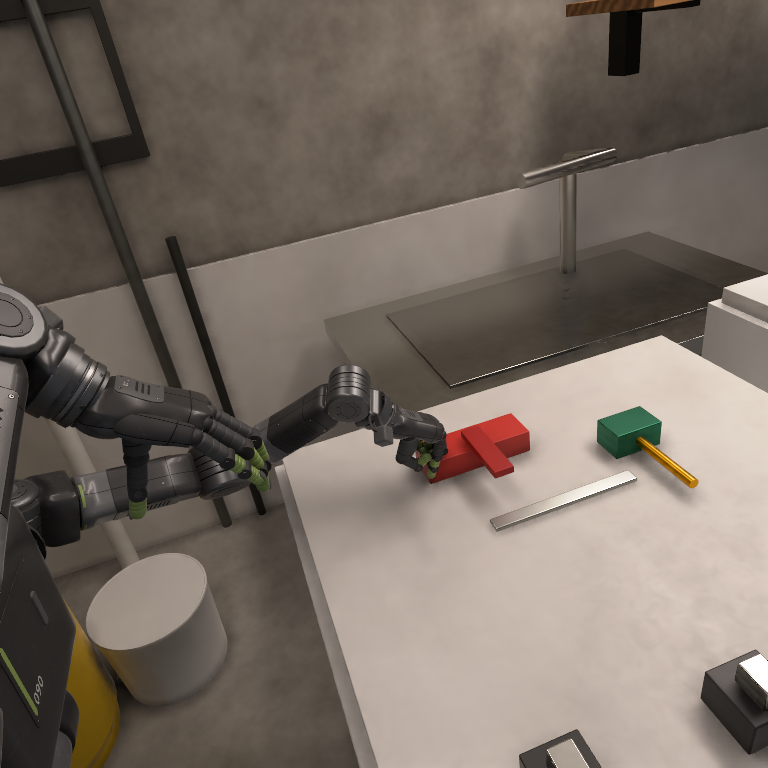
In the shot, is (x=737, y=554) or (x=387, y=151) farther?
(x=387, y=151)

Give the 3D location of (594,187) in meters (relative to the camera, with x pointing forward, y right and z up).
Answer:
(2.424, 0.830, 0.775)

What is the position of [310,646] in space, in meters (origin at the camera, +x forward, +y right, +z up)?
(2.001, -0.239, -0.854)

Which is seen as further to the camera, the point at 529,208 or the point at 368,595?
the point at 529,208

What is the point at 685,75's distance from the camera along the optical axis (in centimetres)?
235.8

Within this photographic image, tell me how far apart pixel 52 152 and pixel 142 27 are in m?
0.45

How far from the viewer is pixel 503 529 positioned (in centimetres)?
97.6

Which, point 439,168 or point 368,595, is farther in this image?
point 439,168

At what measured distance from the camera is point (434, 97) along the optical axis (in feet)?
6.91

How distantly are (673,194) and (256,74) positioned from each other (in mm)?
1733

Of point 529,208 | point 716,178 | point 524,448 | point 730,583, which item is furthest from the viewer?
point 716,178

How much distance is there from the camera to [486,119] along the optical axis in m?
2.19

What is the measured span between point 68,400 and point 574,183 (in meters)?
1.91

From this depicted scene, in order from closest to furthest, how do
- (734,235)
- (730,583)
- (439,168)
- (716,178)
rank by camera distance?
(730,583), (439,168), (716,178), (734,235)

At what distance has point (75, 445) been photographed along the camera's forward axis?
209.6 centimetres

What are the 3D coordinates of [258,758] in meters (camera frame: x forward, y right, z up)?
(1.713, -0.350, -1.044)

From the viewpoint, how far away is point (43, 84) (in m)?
1.75

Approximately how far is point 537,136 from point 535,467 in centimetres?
162.6

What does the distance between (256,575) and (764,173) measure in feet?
8.83

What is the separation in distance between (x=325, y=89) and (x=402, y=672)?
5.895ft

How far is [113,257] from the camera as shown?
79.32 inches

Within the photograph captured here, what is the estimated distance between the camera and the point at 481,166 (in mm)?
2267

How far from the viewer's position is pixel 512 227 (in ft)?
7.84
